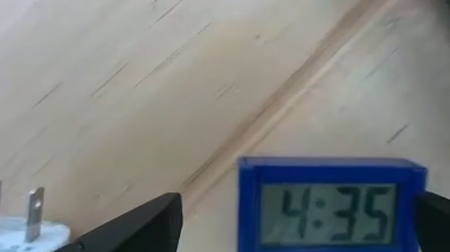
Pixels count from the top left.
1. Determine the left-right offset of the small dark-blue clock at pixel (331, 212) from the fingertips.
right 1.1 cm
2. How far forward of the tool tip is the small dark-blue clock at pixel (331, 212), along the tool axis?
1.4 cm
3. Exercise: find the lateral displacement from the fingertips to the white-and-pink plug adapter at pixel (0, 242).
left 8.8 cm
